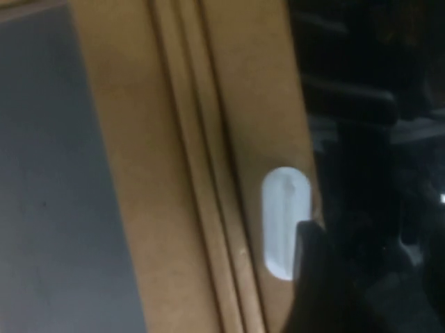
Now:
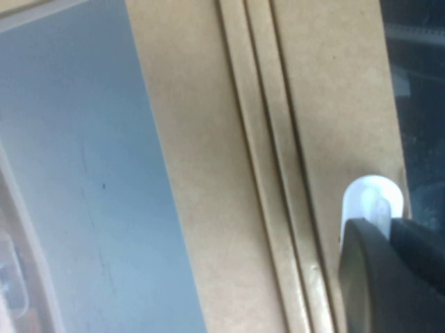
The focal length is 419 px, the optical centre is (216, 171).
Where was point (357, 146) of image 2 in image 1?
[276, 149]
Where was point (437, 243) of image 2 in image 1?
on the gripper
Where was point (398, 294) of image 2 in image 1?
on the gripper
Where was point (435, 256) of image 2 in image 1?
on the gripper
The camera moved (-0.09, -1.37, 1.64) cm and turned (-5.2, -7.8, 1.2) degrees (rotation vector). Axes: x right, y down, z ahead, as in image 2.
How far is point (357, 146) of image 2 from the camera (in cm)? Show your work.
Same point in image 1: (276, 149)
Lens distortion: small
Corrected for the turn = (276, 149) rotated by (5.2, 7.8, -1.2) degrees = (336, 107)
Shift in y = 107 - 146 = -39 px
Pixels from centre = 107 - 171 = -64 px
Depth = (focal length × move down - pixels from centre × move ahead) / shift = (419 × (-1.37) - (-64) × 1.64) / (-39) = (-574.03 - (-104.96)) / (-39) = -469.07 / (-39) = 12.0 cm
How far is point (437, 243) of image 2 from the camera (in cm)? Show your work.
Same point in image 1: it moves with the camera, so can't triangulate
Depth ≈ 9.8 cm
